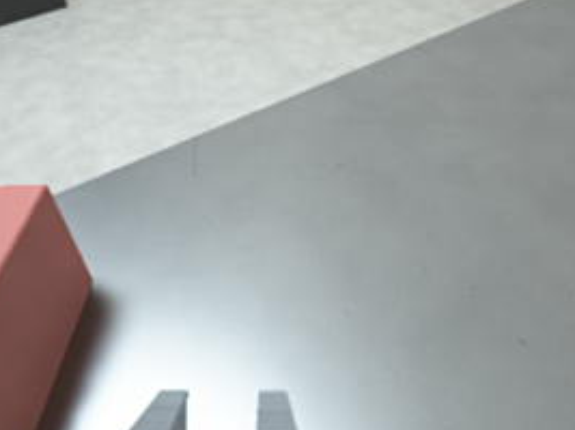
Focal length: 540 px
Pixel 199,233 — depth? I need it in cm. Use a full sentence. Along the camera's viewing axis, pixel 199,233 is 18.5 centimeters out.
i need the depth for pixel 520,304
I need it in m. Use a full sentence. From the lens, pixel 520,304 is about 0.159 meters away.
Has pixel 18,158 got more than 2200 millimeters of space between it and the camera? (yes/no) no
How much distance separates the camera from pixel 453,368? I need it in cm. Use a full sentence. From the lens, pixel 453,368 is about 14.7 centimeters away.
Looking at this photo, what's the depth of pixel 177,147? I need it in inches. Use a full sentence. In camera coordinates, pixel 177,147 has a depth of 8.6 inches.
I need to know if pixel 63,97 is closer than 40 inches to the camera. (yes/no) no
